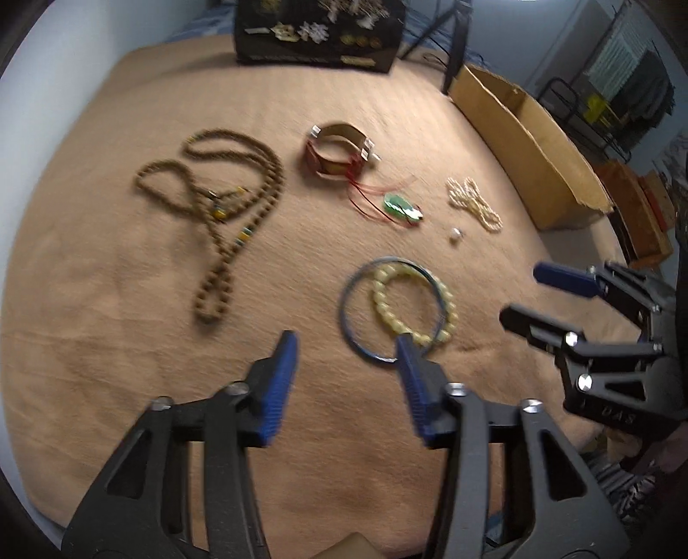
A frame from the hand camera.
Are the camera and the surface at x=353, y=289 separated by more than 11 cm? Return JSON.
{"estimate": true}
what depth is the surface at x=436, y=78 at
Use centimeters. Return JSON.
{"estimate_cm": 35.2}
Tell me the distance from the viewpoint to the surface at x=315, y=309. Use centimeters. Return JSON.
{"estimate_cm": 16.4}
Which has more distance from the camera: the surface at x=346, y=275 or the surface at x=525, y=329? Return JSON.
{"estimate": "surface at x=346, y=275"}
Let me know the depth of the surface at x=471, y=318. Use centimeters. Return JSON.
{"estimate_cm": 18.1}
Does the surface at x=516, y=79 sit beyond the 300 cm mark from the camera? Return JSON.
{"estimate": false}
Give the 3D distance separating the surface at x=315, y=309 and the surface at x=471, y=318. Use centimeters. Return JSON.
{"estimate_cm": 11.5}
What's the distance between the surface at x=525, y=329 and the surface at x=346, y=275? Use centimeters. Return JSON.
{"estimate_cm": 11.7}
